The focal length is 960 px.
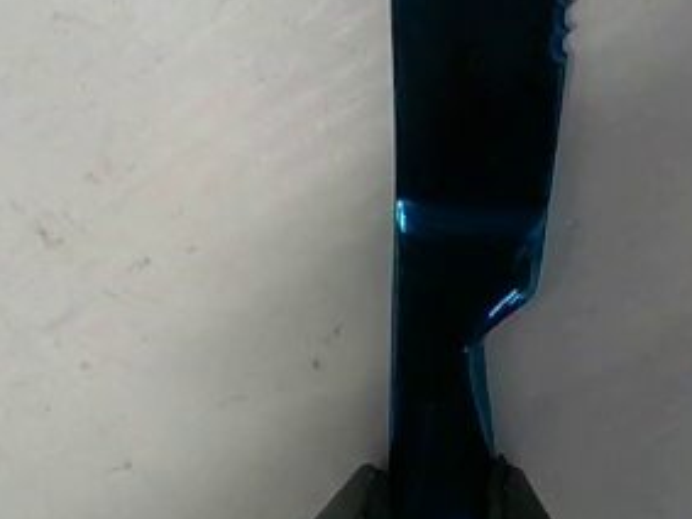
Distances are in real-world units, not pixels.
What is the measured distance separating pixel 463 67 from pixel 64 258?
0.061m

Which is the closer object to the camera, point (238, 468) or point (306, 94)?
point (306, 94)

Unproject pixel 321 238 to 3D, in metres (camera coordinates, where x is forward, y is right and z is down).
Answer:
(0.130, -0.003, -0.002)

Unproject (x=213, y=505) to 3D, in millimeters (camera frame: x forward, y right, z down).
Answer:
(154, -21, 39)

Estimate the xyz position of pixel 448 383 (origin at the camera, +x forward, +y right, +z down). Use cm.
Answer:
(13.1, 1.4, 1.7)

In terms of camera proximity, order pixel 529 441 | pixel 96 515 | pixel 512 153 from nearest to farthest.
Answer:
1. pixel 512 153
2. pixel 529 441
3. pixel 96 515

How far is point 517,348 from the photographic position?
0.131 metres

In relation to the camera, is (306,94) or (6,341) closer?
(306,94)

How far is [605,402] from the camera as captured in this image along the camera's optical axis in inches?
5.22

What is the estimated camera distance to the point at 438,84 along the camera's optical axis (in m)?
0.116

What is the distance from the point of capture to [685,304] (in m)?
0.124

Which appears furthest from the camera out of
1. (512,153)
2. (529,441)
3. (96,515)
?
(96,515)

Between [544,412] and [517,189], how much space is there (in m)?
0.035

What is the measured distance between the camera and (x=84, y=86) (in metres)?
0.127

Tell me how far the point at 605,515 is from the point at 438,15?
78 millimetres

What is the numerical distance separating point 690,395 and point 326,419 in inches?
2.10

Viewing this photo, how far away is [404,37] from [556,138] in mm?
21

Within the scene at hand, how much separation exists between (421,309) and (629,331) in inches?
1.12

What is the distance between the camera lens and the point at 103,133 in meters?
0.129

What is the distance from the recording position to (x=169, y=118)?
0.126 meters

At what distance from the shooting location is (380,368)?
0.137m

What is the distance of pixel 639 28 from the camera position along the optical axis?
0.361ft

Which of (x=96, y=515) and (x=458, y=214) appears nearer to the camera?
(x=458, y=214)
